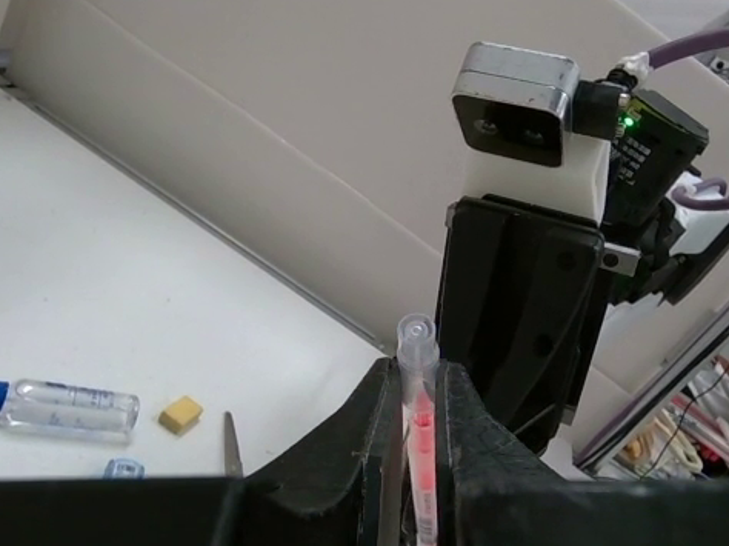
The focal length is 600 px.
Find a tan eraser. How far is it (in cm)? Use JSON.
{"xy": [182, 416], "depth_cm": 52.7}
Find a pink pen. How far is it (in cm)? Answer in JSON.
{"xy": [417, 354], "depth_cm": 13.2}
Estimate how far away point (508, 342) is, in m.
0.23
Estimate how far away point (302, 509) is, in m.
0.04
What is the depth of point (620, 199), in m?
0.29
